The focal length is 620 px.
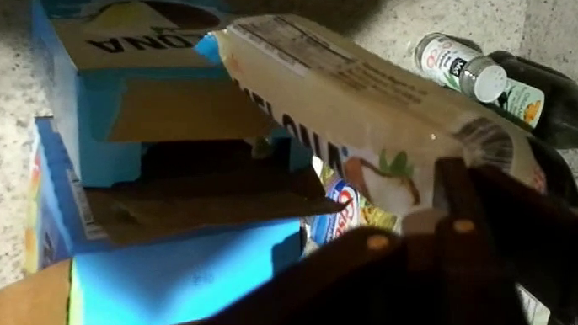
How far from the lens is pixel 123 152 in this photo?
0.334 meters

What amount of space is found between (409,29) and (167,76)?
387 millimetres

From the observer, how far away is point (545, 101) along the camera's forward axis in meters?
0.638

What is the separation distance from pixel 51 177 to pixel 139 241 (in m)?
0.158

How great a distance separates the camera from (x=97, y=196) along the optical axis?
1.109 feet

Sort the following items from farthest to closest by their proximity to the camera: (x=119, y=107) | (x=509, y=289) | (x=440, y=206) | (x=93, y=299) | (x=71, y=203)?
(x=71, y=203) → (x=93, y=299) → (x=119, y=107) → (x=440, y=206) → (x=509, y=289)

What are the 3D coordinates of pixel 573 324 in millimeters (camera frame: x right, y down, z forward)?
(50, 28, 105)

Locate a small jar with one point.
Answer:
(441, 57)

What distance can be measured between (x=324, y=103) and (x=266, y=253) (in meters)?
0.208

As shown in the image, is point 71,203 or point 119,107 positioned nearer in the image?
point 119,107

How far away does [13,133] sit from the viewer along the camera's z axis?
1.735 feet

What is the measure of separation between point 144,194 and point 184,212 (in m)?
0.026

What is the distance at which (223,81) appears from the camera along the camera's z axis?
0.334 metres

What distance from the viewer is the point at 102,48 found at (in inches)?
13.83

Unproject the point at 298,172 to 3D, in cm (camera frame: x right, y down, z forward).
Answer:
(0.7, 0.6, 37.9)

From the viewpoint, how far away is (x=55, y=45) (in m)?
0.383

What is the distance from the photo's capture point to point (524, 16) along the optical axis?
2.334 ft

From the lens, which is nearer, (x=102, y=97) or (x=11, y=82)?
(x=102, y=97)
